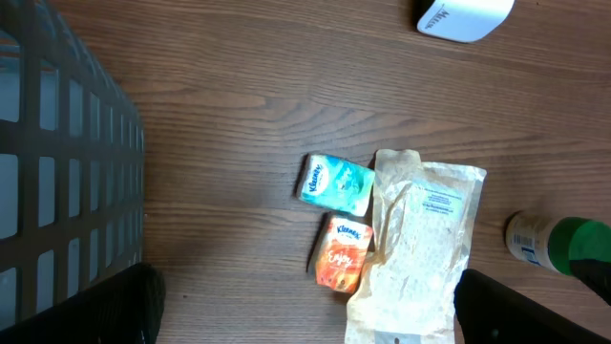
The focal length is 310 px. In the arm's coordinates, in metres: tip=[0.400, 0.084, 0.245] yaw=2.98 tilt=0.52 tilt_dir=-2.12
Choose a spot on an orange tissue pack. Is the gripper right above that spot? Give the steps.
Orange tissue pack: at (340, 251)
Spot straight below the gripper: (259, 207)
Error right in the image: about 0.085 m
Error up in the image: about -0.046 m
Image right, in the arm's axes = (cos(yaw), sin(yaw)) = (cos(2.98), sin(2.98)) = (-0.987, 0.161)
Image up, in the arm's axes = (-sin(yaw), cos(yaw)) = (-0.161, -0.987)
Move = error right * image right + error up * image up = 0.085 * (-0.987, 0.161) + (-0.046) * (-0.161, -0.987) = (-0.076, 0.059) m
Goal = tip + move = (0.400, 0.084) + (-0.076, 0.059) = (0.324, 0.143) m
Length of the move = sqrt((-0.076)^2 + 0.059^2) = 0.096 m
Lined up (within 0.02 m)? 0.096 >= 0.02, so no
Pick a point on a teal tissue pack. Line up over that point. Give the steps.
Teal tissue pack: at (336, 182)
Spot straight below the gripper: (259, 207)
Error right in the image: about 0.079 m
Error up in the image: about 0.028 m
Image right, in the arm's axes = (cos(yaw), sin(yaw)) = (cos(2.98), sin(2.98)) = (-0.987, 0.161)
Image up, in the arm's axes = (-sin(yaw), cos(yaw)) = (-0.161, -0.987)
Move = error right * image right + error up * image up = 0.079 * (-0.987, 0.161) + 0.028 * (-0.161, -0.987) = (-0.082, -0.015) m
Goal = tip + move = (0.400, 0.084) + (-0.082, -0.015) = (0.318, 0.069) m
Length of the move = sqrt((-0.082)^2 + (-0.015)^2) = 0.083 m
Lined up before the move (within 0.02 m)? 0.083 >= 0.02, so no
